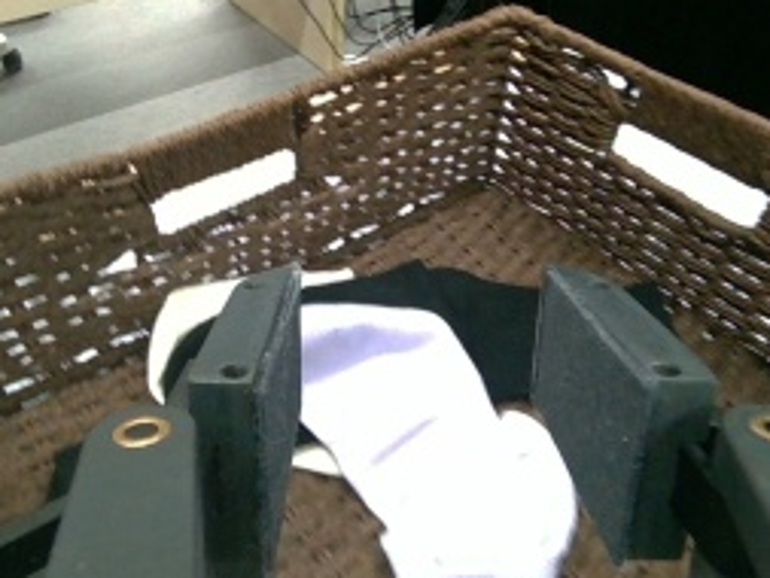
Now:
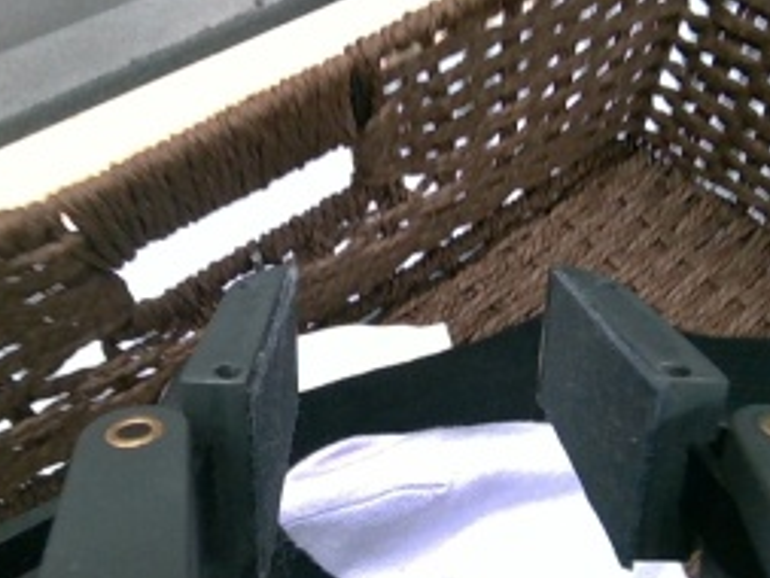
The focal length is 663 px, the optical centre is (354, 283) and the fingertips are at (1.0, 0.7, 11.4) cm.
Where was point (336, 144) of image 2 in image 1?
[283, 146]
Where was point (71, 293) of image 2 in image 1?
[126, 212]
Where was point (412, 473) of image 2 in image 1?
[319, 324]
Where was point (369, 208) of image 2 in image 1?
[303, 194]
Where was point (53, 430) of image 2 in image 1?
[98, 311]
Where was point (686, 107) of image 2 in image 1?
[515, 154]
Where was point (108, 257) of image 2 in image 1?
[150, 193]
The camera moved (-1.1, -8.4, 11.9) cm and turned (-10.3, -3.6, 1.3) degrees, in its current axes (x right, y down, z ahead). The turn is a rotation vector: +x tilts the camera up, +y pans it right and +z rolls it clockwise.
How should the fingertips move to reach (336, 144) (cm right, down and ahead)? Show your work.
Same point in image 1: (283, 146)
Lens distortion: small
Corrected for the turn = (283, 146) rotated by (10.3, 3.6, -1.3) degrees = (318, 18)
Shift in y = 18 − 144 = -126 px
Pixels from centre = 18 − 283 = -265 px
Depth = (focal length × move down − pixels from centre × move ahead) ÷ shift = (663 × (-8.4) − (-265) × 11.9) ÷ (-126) = (-5569.2 − (-3153.5)) ÷ (-126) = -2415.7 ÷ (-126) = 19.2 cm
Right of the camera = (x − centre x) × depth ÷ focal length = (336 − 354) × 19.2 ÷ 663 = -0.5 cm
Down from the camera = (y − centre y) × depth ÷ focal length = (144 − 283) × 19.2 ÷ 663 = -4.0 cm
Offset = (right, down, depth) − fingertips = (-0.5, -4.0, 19.2) − (1.0, 0.7, 11.4) = (-1.5, -4.7, 7.8) cm
If I closed now, would that point be between the fingertips? no
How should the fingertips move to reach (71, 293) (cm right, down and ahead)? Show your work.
Same point in image 1: (126, 212)
Lens distortion: small
Corrected for the turn = (126, 212) rotated by (10.3, 3.6, -1.3) degrees = (162, 95)
Shift in y = 95 − 293 = -198 px
Pixels from centre = 95 − 283 = -188 px
Depth = (focal length × move down − pixels from centre × move ahead) ÷ shift = (663 × (-8.4) − (-188) × 11.9) ÷ (-198) = (-5569.2 − (-2237.2)) ÷ (-198) = -3332 ÷ (-198) = 16.8 cm
Right of the camera = (x − centre x) × depth ÷ focal length = (71 − 354) × 16.8 ÷ 663 = -7.2 cm
Down from the camera = (y − centre y) × depth ÷ focal length = (293 − 283) × 16.8 ÷ 663 = 0.3 cm
Offset = (right, down, depth) − fingertips = (-7.2, 0.3, 16.8) − (1.0, 0.7, 11.4) = (-8.2, -0.4, 5.4) cm
If I closed now, would that point be between the fingertips? no
